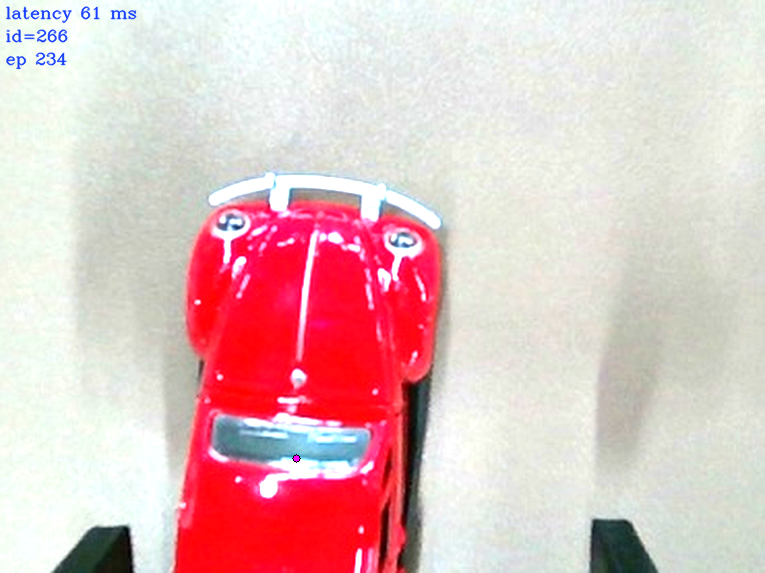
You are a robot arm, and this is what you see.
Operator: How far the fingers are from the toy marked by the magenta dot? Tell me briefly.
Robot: The toy marked by the magenta dot is 1.7 inches away.
